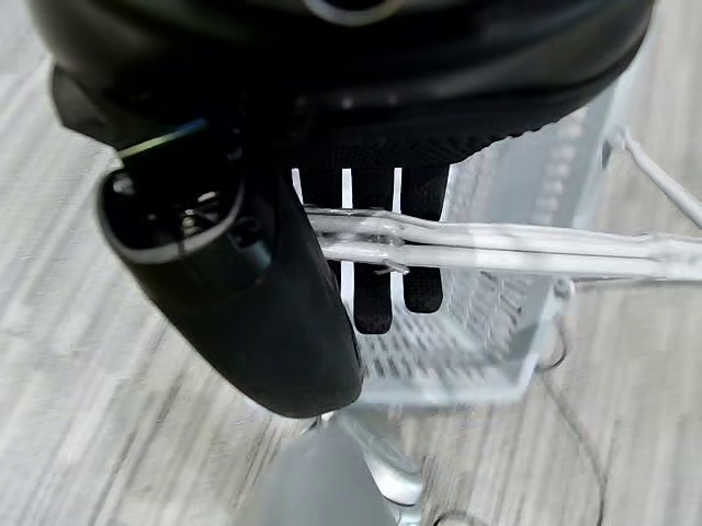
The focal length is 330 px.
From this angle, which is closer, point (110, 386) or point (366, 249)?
point (366, 249)

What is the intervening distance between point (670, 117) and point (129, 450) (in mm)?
1329

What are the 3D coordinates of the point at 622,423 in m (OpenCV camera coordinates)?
(0.497, 0.273, 0.595)

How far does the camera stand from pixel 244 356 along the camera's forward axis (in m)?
0.065

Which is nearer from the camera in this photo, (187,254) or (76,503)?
(187,254)

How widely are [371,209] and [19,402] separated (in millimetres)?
815

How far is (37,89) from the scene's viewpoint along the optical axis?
2.526 feet

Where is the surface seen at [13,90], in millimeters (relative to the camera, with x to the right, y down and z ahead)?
(-802, -440, 770)

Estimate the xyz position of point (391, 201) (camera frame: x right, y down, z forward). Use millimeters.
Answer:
(14, -24, 107)

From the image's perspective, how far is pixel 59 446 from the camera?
57.0 centimetres

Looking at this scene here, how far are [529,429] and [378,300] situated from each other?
626 millimetres

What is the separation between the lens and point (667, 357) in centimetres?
62.3

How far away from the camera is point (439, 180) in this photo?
106 mm

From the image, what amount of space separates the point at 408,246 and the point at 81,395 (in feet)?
2.415

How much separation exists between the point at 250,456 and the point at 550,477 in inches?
20.55

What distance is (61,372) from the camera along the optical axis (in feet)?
1.981

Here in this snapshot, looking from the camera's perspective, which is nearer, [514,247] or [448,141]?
[448,141]

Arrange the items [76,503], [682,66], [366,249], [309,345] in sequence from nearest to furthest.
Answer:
[309,345], [366,249], [76,503], [682,66]

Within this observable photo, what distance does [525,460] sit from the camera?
578 mm

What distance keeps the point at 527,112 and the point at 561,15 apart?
0.046ft

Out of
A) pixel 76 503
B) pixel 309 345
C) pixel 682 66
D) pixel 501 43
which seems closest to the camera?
pixel 501 43

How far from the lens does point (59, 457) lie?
56.6 centimetres

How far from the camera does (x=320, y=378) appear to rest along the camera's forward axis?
76mm
